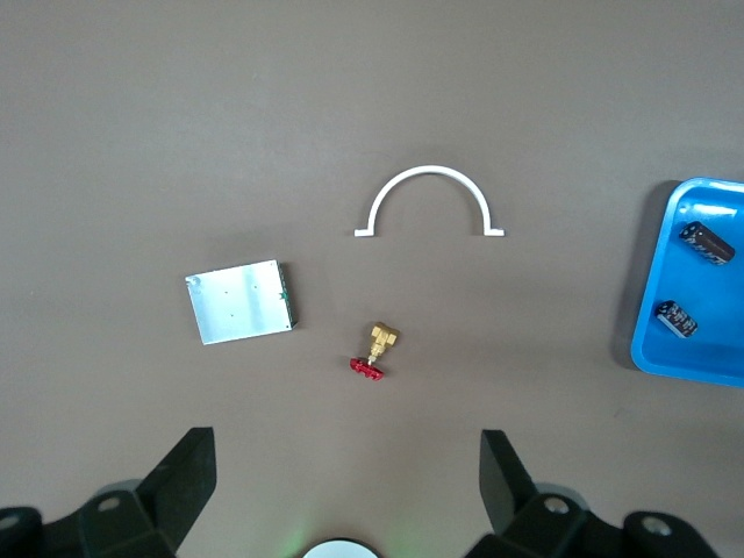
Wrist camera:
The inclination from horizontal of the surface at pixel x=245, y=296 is 1°.
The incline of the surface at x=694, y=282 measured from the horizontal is 0°.
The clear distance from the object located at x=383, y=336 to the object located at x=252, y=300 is 0.11 meters.
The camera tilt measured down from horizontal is 80°.
